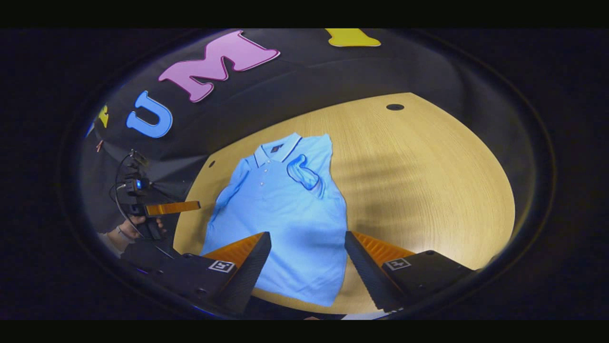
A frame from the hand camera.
From where the camera is, is pixel column 289, row 93 the more distant one compared to pixel column 188, row 150? Yes or no?
no

Pixel column 306, row 230 or pixel column 250, row 131: which one is farther away from the camera?
pixel column 250, row 131

At what distance from the camera does pixel column 348, row 108 appear, in inches? Just the number.
18.8

